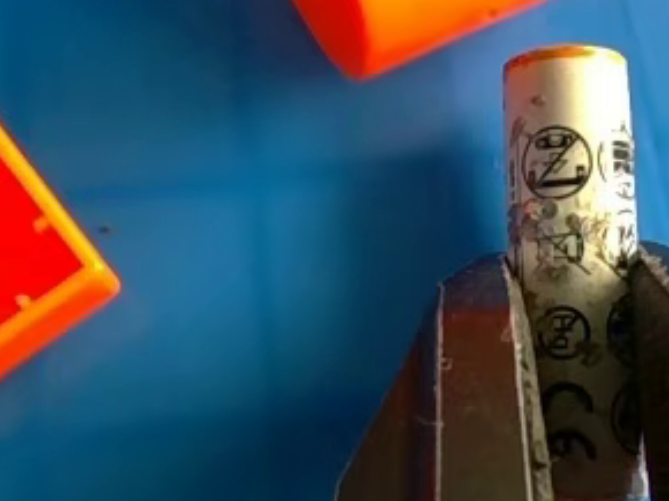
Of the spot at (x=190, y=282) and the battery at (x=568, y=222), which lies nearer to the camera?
The battery at (x=568, y=222).
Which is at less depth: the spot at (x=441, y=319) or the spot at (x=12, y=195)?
The spot at (x=441, y=319).
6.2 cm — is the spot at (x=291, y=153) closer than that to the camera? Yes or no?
No.
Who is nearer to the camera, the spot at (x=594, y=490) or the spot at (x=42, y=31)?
The spot at (x=594, y=490).
